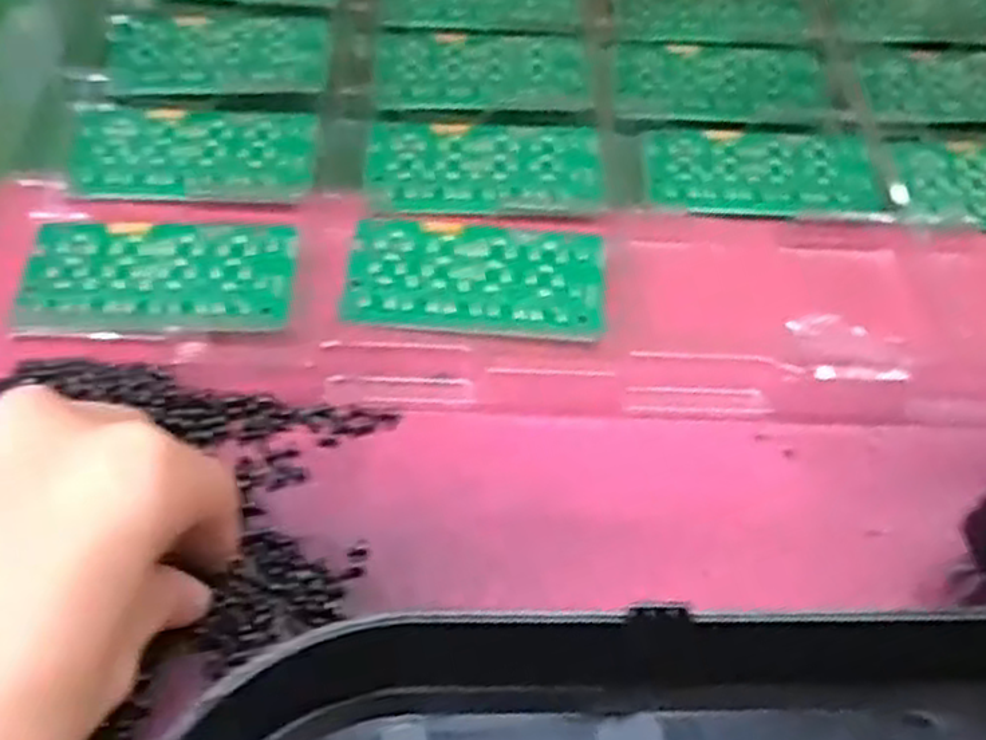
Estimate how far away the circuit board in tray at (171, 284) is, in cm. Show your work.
Opposite edges: (21, 279), (295, 279)
True span: about 9.7 cm
Apparent span = 295 - 21 = 274 px
Focal length: about 1000 px
Depth = focal length * true span / apparent span = 1000 * 9.7 / 274 = 35.4 cm
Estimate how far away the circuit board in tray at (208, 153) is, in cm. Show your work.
Opposite edges: (69, 152), (314, 161)
True span: about 9.8 cm
Apparent span = sqrt((314 - 69)^2 + (161 - 152)^2) = 245 px
Depth = focal length * true span / apparent span = 1000 * 9.8 / 245 = 40.0 cm
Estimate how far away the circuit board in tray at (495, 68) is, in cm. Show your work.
Opposite edges: (376, 70), (588, 73)
True span: about 9.7 cm
Apparent span = sqrt((588 - 376)^2 + (73 - 70)^2) = 212 px
Depth = focal length * true span / apparent span = 1000 * 9.7 / 212 = 45.8 cm
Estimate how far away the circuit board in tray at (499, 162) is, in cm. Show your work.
Opposite edges: (364, 167), (601, 171)
True span: about 9.7 cm
Apparent span = sqrt((601 - 364)^2 + (171 - 167)^2) = 237 px
Depth = focal length * true span / apparent span = 1000 * 9.7 / 237 = 40.9 cm
